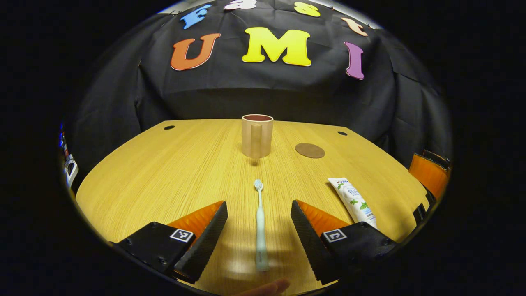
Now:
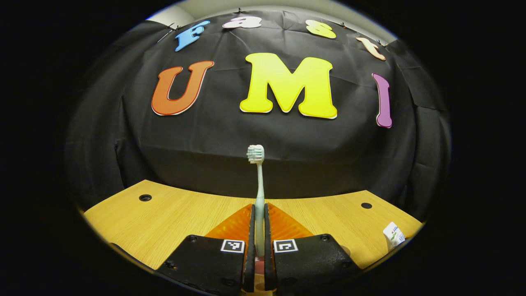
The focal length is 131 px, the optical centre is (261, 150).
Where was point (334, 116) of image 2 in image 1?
[309, 64]
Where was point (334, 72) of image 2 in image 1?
[311, 39]
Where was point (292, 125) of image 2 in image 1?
[278, 69]
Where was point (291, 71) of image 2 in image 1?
[278, 38]
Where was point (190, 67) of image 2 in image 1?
[202, 38]
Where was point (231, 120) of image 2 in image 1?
[236, 67]
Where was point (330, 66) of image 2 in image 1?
[308, 35]
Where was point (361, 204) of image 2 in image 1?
[338, 132]
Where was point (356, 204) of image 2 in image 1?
[334, 131]
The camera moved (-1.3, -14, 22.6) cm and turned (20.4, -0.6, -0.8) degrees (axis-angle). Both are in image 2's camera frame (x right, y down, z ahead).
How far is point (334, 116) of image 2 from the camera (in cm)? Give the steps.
Same point in image 1: (309, 64)
Lens distortion: too large to triangulate
Estimated depth ~ 40.7 cm
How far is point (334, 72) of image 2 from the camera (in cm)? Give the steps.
Same point in image 1: (311, 39)
Lens distortion: too large to triangulate
Estimated depth ~ 38.3 cm
